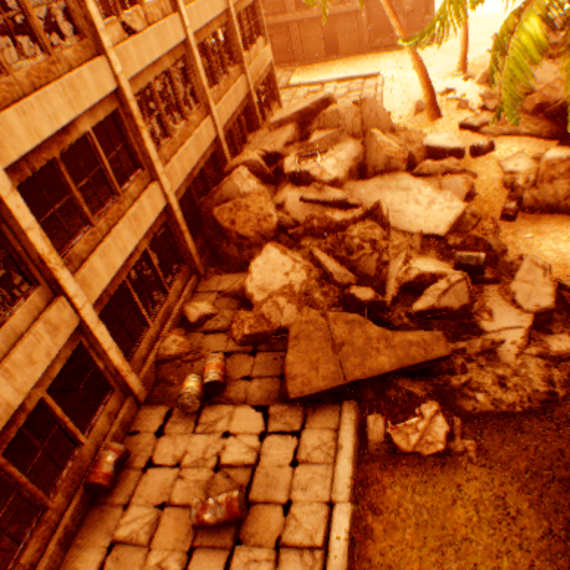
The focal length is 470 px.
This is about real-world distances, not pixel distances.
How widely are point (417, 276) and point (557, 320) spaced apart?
369 centimetres

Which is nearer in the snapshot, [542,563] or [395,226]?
[542,563]

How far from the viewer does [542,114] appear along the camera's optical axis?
19810 mm

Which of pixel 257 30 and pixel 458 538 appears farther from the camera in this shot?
pixel 257 30

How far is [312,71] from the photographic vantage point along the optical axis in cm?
3653

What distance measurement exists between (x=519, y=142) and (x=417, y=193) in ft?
20.8

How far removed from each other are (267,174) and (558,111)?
11.3m

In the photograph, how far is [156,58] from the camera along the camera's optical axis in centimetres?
1423

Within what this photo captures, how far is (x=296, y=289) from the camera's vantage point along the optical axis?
13.1 meters

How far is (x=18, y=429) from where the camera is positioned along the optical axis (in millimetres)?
8482

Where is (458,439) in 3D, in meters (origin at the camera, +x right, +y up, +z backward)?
(3.49, -3.11, -8.83)

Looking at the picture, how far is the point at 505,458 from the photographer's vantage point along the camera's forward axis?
906cm

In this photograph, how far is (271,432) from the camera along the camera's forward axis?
10.1m

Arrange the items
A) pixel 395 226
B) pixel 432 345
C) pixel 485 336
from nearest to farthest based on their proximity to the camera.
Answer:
pixel 432 345 → pixel 485 336 → pixel 395 226

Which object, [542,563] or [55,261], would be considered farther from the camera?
[55,261]

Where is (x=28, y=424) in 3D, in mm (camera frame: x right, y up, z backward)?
(-5972, -3372, -11485)

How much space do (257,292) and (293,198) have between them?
4148 mm

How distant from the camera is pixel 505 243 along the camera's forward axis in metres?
15.0

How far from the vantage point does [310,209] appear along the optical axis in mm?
15740

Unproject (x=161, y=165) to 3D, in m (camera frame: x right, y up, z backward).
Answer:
(-3.27, 3.14, -13.72)

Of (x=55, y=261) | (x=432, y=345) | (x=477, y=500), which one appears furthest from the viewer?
(x=432, y=345)

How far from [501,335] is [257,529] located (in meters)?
7.23

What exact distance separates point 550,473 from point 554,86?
58.1 feet
